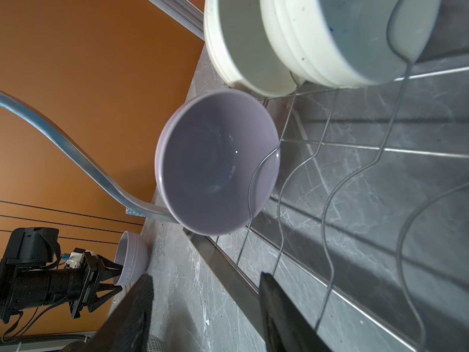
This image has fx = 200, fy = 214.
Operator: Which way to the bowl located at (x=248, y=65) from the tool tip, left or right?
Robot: right
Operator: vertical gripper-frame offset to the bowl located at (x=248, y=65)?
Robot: up by 89 mm
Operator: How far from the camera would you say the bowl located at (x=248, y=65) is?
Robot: 158 mm
